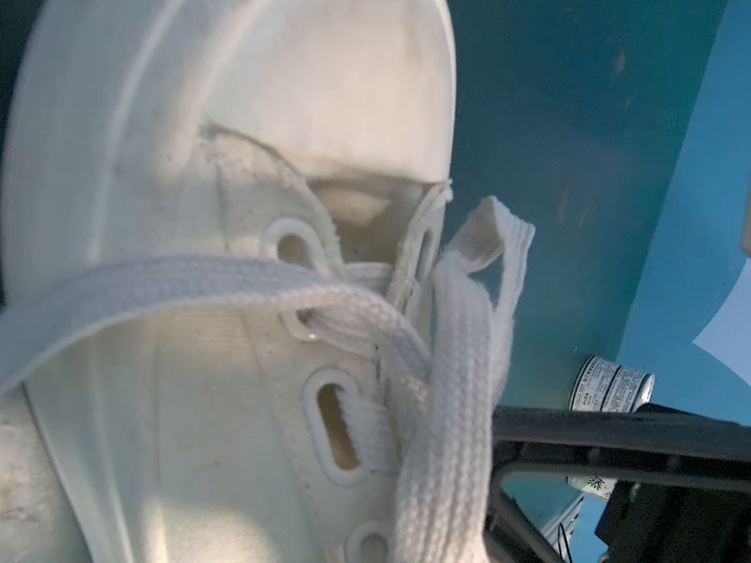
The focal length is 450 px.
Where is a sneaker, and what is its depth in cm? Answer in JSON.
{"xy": [235, 107], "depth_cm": 7.6}
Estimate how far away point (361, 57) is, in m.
0.088
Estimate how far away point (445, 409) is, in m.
0.084
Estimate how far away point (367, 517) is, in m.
0.098
